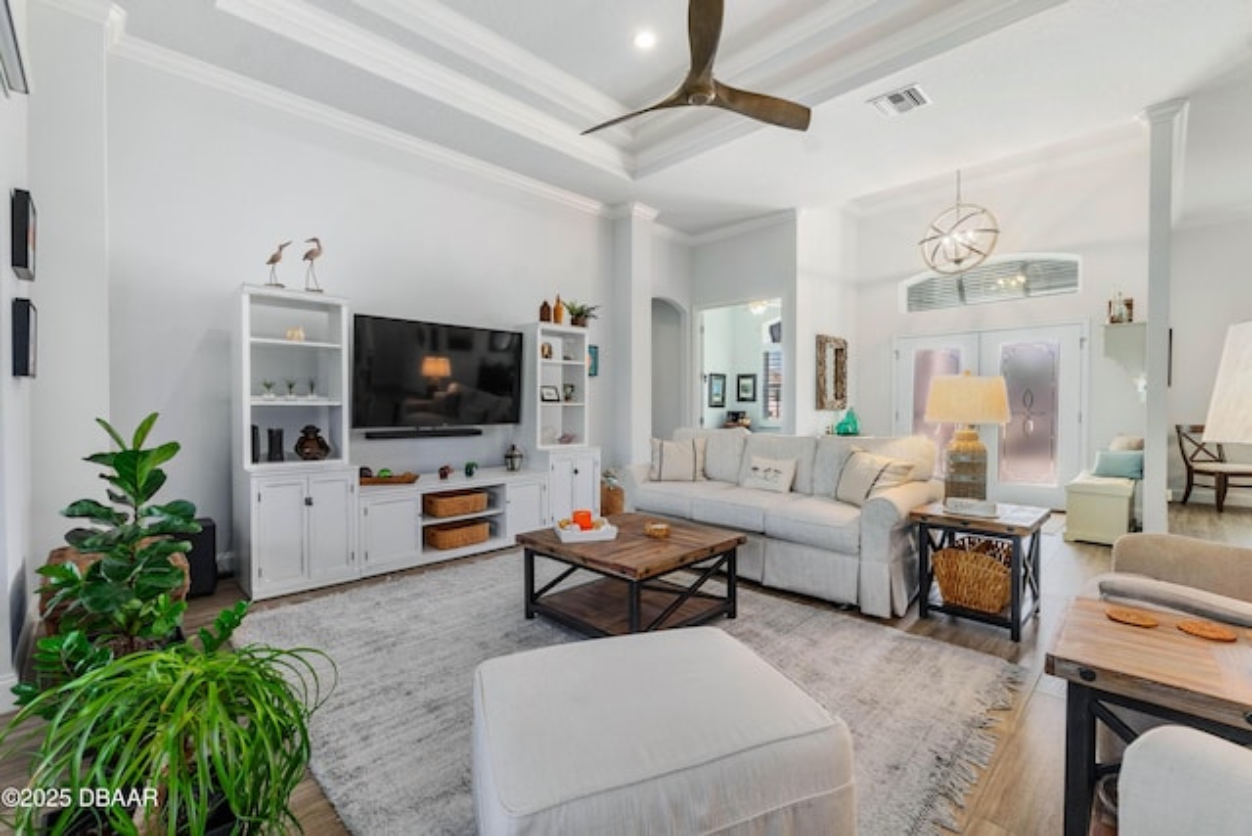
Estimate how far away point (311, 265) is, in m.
3.99
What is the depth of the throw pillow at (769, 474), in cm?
405.1
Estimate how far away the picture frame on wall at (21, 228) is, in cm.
231.2
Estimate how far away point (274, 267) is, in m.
3.73
